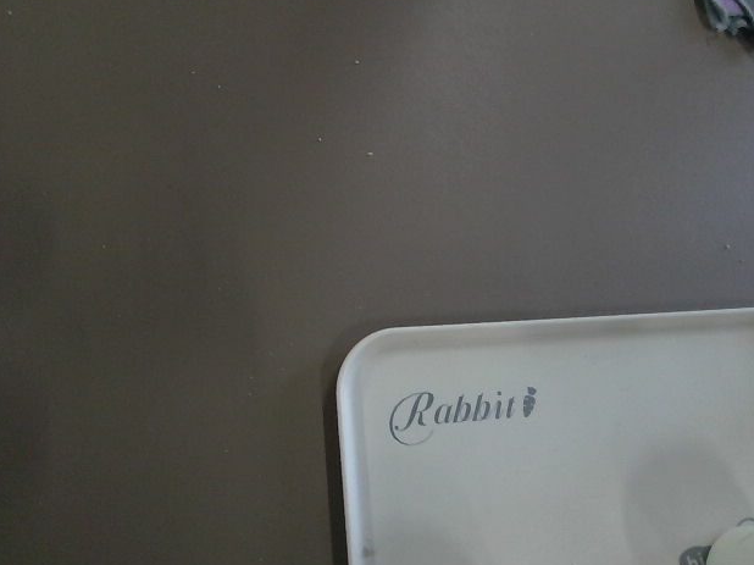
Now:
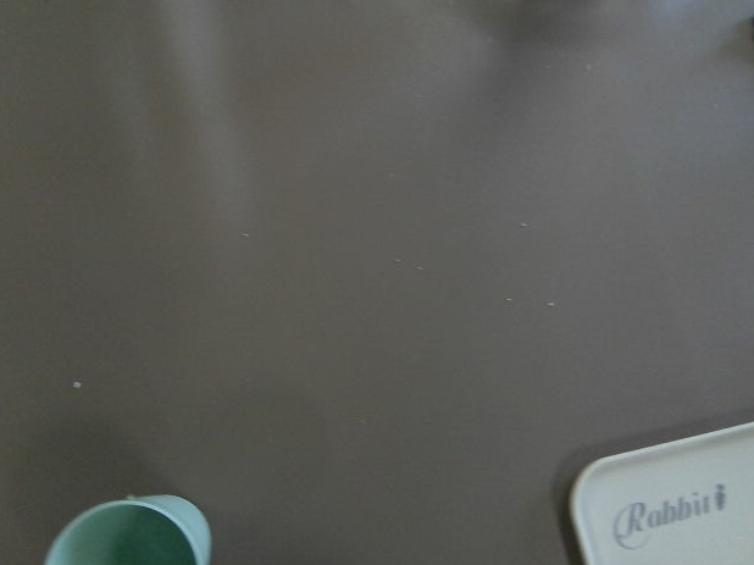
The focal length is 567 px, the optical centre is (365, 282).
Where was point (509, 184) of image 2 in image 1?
[346, 14]
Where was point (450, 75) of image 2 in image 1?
out of view
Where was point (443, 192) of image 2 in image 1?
[264, 7]
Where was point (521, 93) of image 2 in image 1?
out of view
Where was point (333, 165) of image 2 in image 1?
out of view
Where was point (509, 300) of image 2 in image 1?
[318, 139]
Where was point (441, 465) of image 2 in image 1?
[189, 309]
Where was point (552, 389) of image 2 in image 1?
[348, 247]
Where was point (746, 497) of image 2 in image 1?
[560, 407]
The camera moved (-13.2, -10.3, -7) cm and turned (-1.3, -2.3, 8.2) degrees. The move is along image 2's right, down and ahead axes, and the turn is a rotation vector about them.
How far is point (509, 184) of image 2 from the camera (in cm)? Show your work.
Same point in image 1: (346, 14)
Lens distortion: small
Without the rotation = (346, 14) rotated by (1.3, 2.3, -8.2) degrees = (329, 3)
Disparity in y = 3 − 184 = -181 px
Pixels from centre = 3 − 282 = -279 px
Depth = (focal length × move down − pixels from centre × move ahead) ÷ disparity = (567 × (-10.3) − (-279) × (-7)) ÷ (-181) = (-5840.1 − 1953) ÷ (-181) = -7793.1 ÷ (-181) = 43.1 cm
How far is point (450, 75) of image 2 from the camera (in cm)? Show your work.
Same point in image 1: out of view, so can't triangulate
Depth ≈ 44.6 cm
